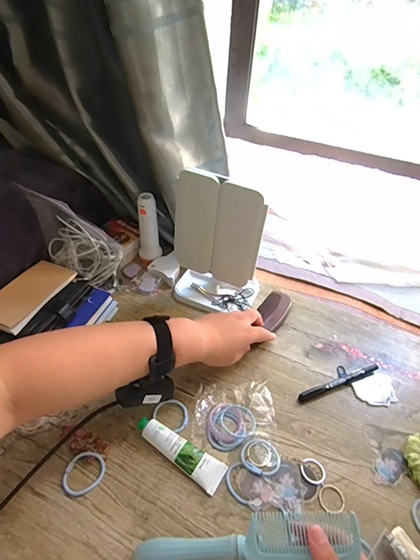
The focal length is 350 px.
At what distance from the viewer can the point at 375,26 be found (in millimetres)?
1003

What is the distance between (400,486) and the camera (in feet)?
1.410

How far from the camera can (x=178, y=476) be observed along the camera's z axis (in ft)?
1.403

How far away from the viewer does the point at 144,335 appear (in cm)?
40.5

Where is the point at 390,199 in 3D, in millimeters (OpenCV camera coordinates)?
(613, -273, 1191)

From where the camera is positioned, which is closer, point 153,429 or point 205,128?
point 153,429

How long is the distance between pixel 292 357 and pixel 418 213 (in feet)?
3.045

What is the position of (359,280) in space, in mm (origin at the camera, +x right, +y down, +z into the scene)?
(394, 1, 924)

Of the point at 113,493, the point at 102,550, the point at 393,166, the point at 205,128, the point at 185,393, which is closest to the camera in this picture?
the point at 102,550

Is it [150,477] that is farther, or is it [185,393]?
[185,393]

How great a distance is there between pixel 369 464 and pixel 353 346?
188 millimetres

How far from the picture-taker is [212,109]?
1.785 ft

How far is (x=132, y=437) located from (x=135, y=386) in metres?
0.079

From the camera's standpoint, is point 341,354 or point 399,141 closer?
point 341,354

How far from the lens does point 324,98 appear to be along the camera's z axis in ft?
3.842

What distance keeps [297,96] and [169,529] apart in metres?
1.235

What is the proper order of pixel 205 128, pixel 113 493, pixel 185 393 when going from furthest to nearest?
pixel 205 128, pixel 185 393, pixel 113 493

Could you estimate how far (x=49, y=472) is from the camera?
423 millimetres

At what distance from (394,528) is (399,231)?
928mm

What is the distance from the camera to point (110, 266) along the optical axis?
605 millimetres

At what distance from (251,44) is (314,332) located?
94.8 cm

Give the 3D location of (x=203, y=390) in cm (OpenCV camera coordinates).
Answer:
(-0.9, 15.8, 50.1)

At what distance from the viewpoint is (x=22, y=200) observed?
1.799 ft
